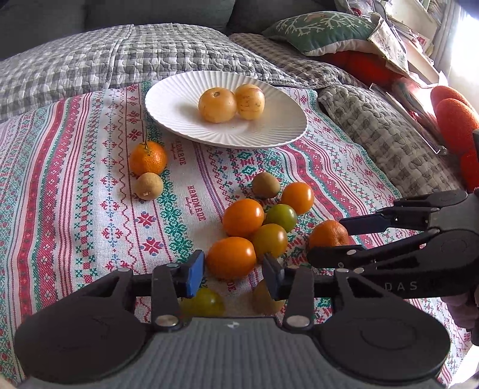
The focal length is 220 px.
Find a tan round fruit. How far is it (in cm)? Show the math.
Location: (148, 185)
Opposite edges: (139, 176), (158, 197)
Size in the image = sqrt((158 - 139)^2 + (197 - 176)^2) = 28 px
True size: about 2.5 cm
Distance = focal length * true size / size in the image = 220 * 2.5 / 28 = 19.6 cm
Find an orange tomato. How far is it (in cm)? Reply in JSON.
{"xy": [231, 257], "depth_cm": 15.4}
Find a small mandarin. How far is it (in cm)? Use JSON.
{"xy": [147, 158], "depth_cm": 19.4}
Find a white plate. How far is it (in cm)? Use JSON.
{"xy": [180, 99], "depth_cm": 28.0}
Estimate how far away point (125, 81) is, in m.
0.306
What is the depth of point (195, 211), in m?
0.201
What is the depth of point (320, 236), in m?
0.179
